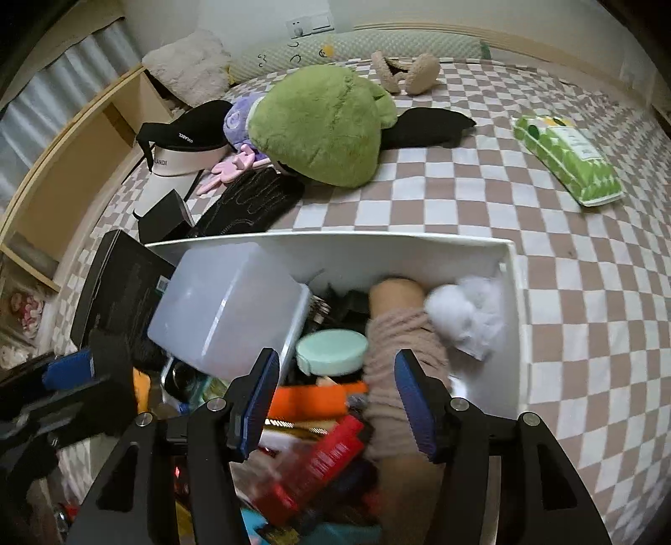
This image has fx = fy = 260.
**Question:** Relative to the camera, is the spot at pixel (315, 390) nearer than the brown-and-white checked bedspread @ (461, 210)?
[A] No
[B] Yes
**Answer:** B

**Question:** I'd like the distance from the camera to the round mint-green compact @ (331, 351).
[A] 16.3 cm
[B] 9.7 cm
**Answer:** A

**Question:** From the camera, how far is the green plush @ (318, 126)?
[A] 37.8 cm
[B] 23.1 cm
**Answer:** B

